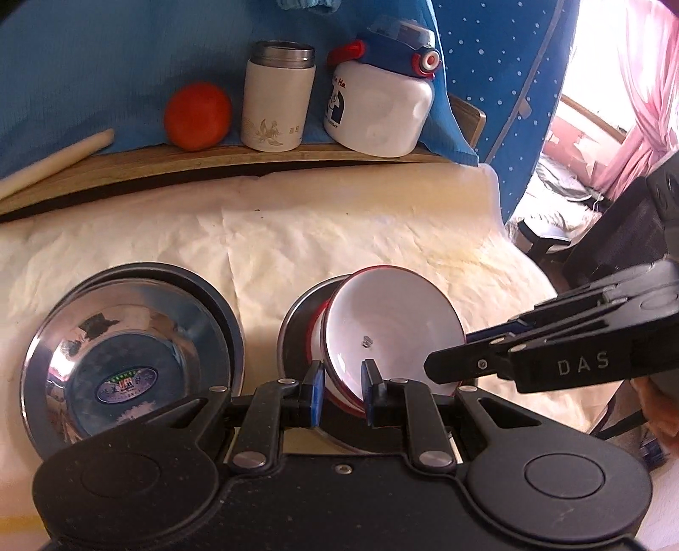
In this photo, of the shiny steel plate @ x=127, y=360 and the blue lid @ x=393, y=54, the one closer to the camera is the shiny steel plate.
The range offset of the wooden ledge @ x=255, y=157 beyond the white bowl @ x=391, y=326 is 103 millimeters.
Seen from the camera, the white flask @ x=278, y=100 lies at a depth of 251 millimeters.
